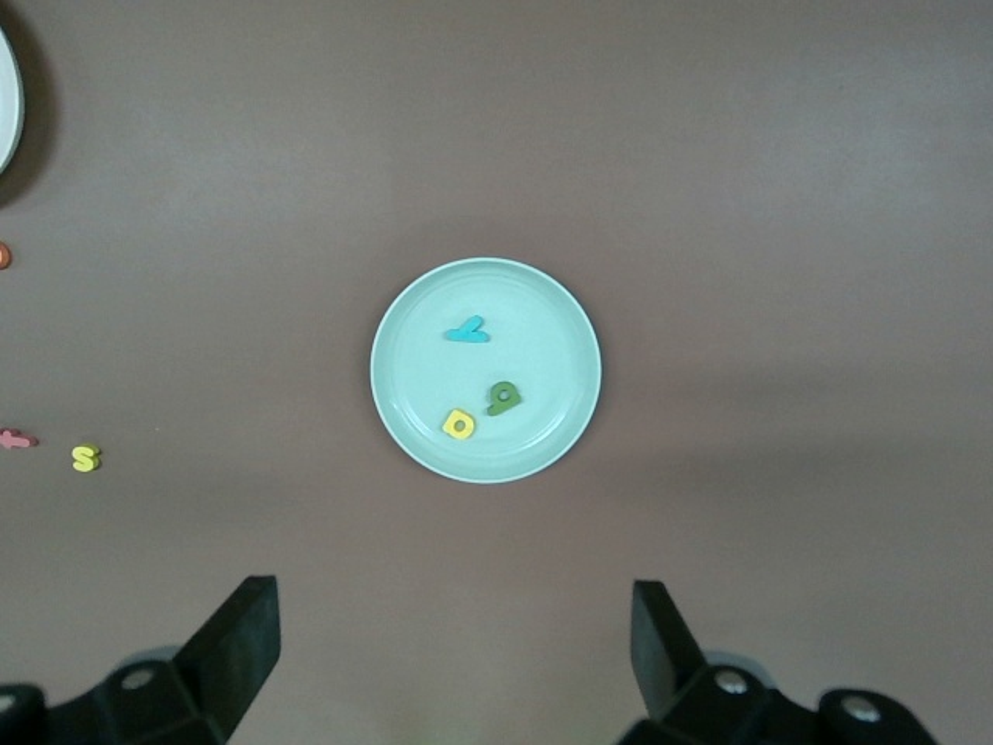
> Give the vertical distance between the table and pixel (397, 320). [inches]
approx. 0.7 inches
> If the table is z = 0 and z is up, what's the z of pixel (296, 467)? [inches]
approx. 0.0 inches
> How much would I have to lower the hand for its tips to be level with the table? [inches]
approx. 15.1 inches
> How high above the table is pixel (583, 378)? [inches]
approx. 0.7 inches
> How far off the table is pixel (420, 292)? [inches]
approx. 0.7 inches
